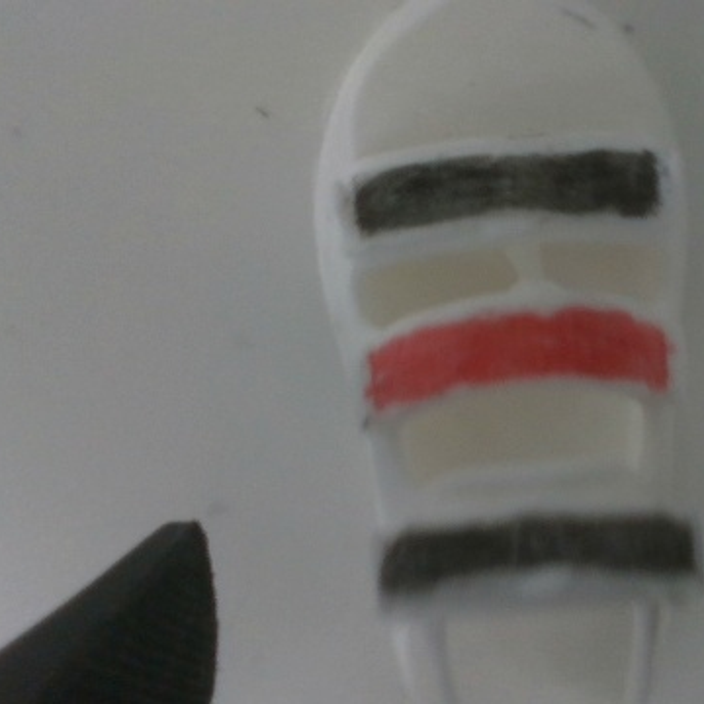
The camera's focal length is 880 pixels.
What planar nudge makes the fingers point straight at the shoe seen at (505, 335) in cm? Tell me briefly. Go 0.3 centimetres right and 2.9 centimetres up.
